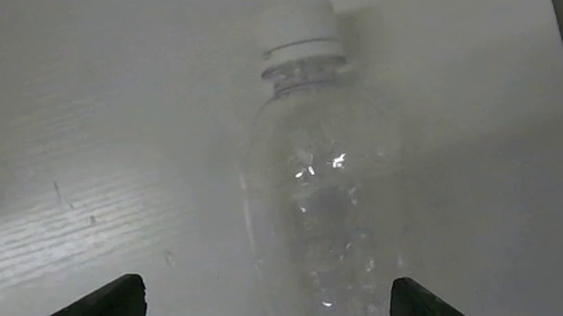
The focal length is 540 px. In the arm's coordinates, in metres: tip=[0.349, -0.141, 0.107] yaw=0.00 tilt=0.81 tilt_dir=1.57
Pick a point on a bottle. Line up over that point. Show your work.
Bottle: pixel (322, 164)
Going straight down, the gripper lands at: (273, 251)
Offset right in the image: about 0.021 m
Offset up in the image: about 0.039 m
Image right, in the arm's axes = (cos(yaw), sin(yaw)) = (cos(0.00), sin(0.00)) = (1.000, 0.000)
Image up, in the arm's axes = (-sin(yaw), cos(yaw)) = (0.000, 1.000)
Move = offset right * image right + offset up * image up = 0.021 * (1.000, 0.000) + 0.039 * (0.000, 1.000) = (0.021, 0.039) m
Goal = tip + move = (0.349, -0.141) + (0.021, 0.039) = (0.370, -0.102) m
Distance to move = sqrt(0.021^2 + 0.039^2) = 0.044 m
Lined up before moving (within 0.02 m)? 0.044 >= 0.02, so no
